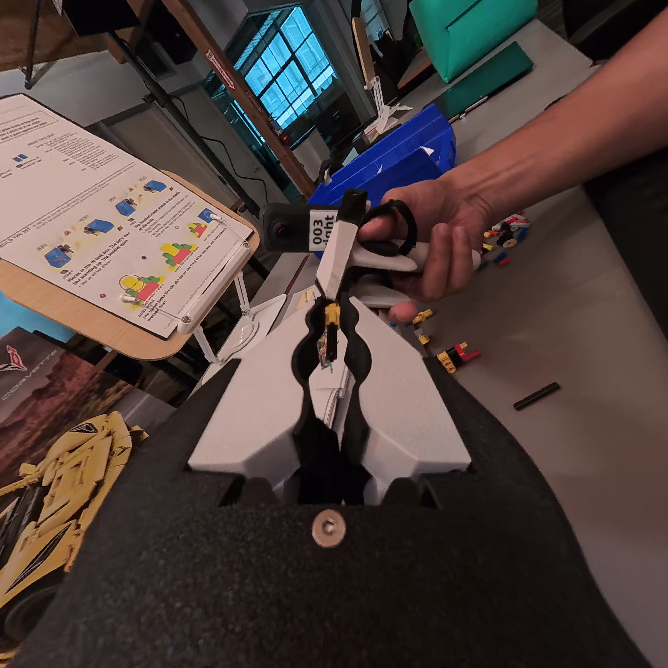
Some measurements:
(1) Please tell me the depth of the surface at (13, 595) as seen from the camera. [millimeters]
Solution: Approx. 235 millimeters
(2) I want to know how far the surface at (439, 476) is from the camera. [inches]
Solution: Approx. 2.5 inches
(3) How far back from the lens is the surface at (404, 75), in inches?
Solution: Approx. 92.9 inches
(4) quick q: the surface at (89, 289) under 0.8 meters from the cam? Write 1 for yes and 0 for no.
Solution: 1
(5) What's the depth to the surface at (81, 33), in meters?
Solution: Approx. 0.551 meters
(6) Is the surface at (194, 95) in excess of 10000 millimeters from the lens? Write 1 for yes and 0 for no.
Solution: 0
